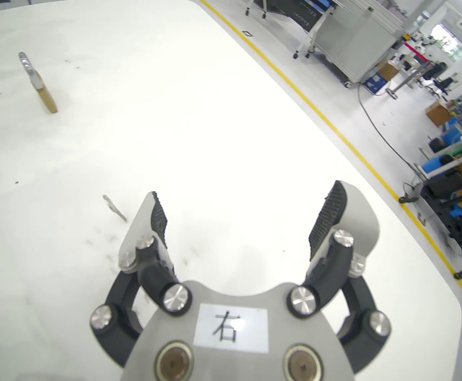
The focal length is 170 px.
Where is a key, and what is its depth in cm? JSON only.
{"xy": [115, 208], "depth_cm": 17.2}
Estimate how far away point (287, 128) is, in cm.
32.3
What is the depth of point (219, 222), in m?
0.20
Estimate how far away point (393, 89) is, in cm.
329.5
